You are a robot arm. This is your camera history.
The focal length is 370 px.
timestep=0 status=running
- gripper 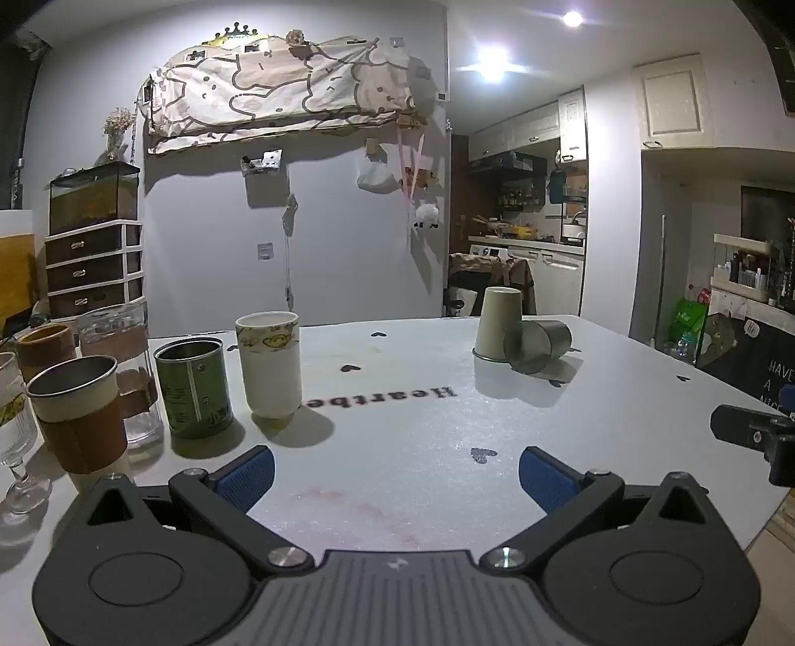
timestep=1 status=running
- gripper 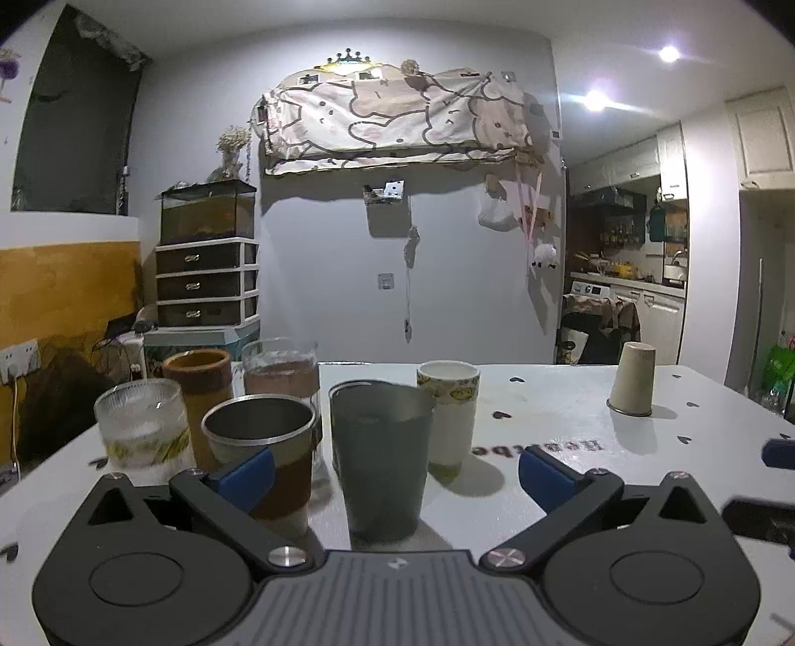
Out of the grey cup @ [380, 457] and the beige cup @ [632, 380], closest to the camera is the grey cup.
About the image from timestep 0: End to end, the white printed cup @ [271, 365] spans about 11 cm.
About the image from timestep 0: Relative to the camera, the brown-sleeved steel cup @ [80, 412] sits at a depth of 18 cm.
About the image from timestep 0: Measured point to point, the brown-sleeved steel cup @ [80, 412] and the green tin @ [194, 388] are 13 cm apart.
